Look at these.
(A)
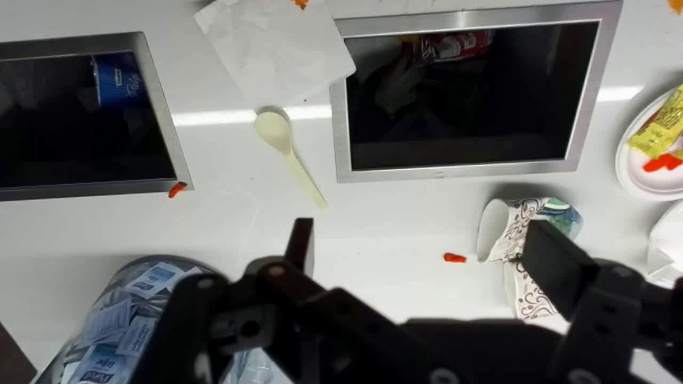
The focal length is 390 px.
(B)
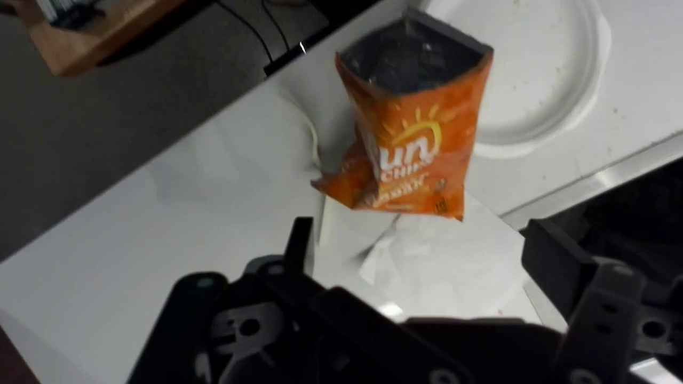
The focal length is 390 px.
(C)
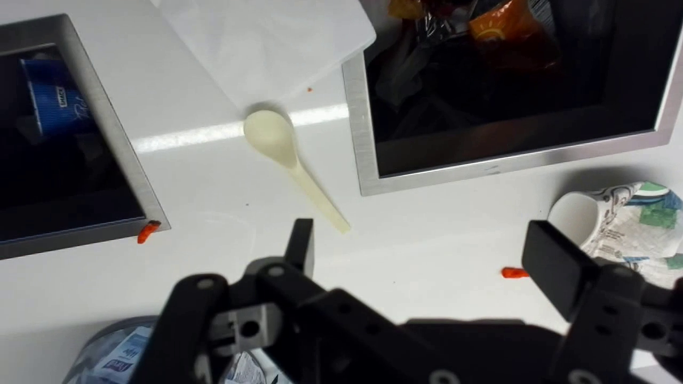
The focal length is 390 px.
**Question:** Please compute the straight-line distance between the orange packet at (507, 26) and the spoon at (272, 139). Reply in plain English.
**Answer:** The actual distance between the orange packet at (507, 26) and the spoon at (272, 139) is close to 381 millimeters.

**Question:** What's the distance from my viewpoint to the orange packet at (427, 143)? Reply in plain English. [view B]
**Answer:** The range from the camera to the orange packet at (427, 143) is 244 millimeters.

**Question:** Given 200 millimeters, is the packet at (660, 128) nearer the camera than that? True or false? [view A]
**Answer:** false

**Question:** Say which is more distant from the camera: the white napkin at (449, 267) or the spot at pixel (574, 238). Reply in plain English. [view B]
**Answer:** Comparing how far the white napkin at (449, 267) and the spot at pixel (574, 238) are from the camera, the farther is the spot at pixel (574, 238).

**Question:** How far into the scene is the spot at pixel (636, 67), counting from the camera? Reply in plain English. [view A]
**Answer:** The camera sees the spot at pixel (636, 67) at a depth of 406 millimeters.

